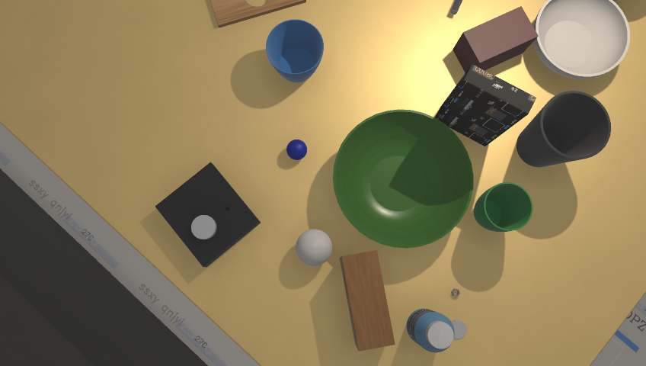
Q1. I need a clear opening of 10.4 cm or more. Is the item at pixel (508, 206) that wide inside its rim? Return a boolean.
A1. False

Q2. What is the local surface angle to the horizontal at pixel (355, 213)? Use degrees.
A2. 55

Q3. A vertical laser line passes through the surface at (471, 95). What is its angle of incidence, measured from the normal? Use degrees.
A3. 90

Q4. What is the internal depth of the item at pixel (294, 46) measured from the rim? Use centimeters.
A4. 6.1

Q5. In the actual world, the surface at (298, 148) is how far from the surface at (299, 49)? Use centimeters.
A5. 15.5

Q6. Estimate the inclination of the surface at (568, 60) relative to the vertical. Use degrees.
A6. 90

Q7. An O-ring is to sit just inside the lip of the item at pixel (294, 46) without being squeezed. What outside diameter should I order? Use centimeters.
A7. 7.5

